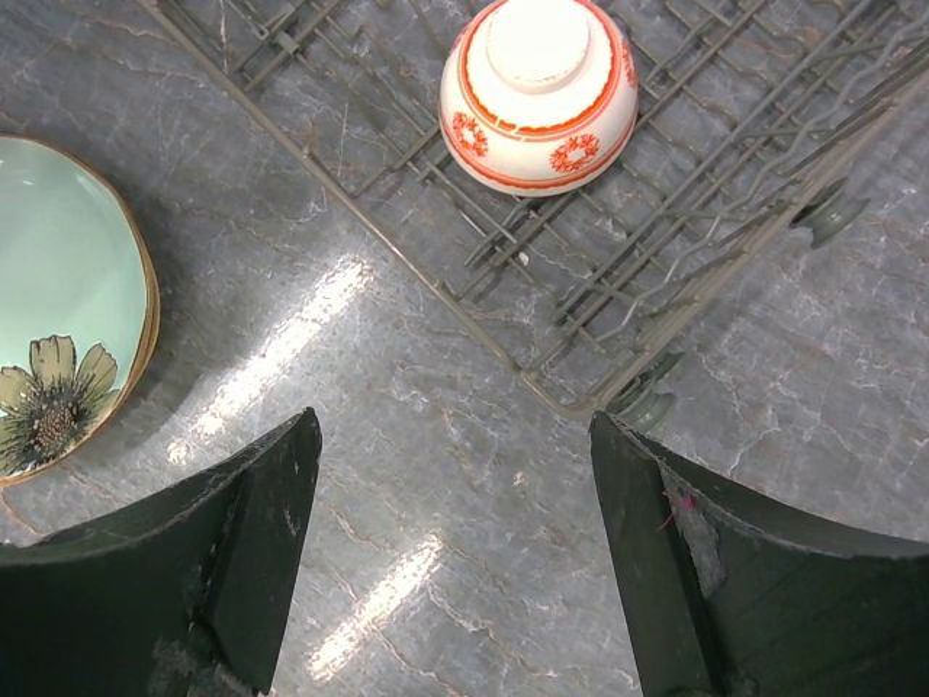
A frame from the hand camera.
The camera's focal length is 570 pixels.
Which edge of the photo, left or right, is the dish rack at <765, 93> farther from? Answer: Left
Does the cream floral plate at <79, 325> come after or before the image centre in a left-to-right scan? Answer: Before
